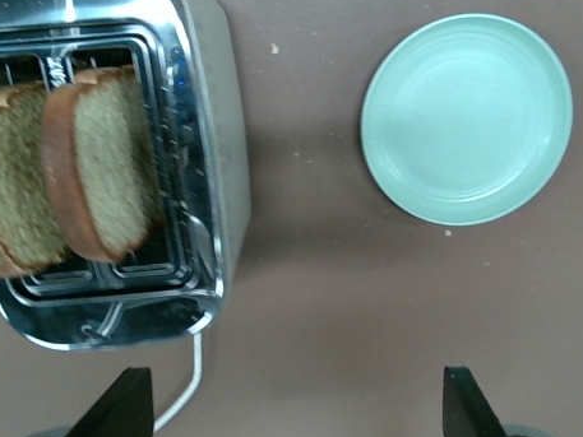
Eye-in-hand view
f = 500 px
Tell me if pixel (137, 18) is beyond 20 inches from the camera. No
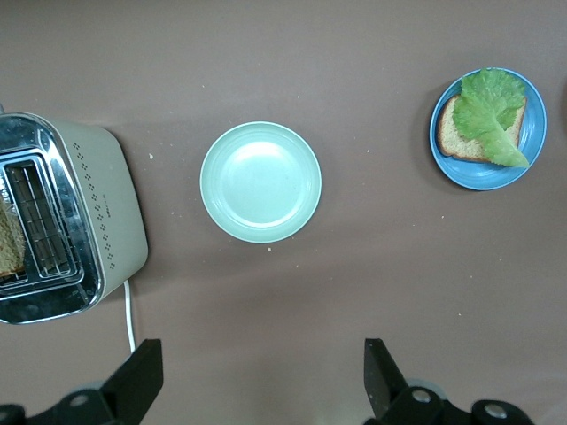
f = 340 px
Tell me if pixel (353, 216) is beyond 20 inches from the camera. Yes
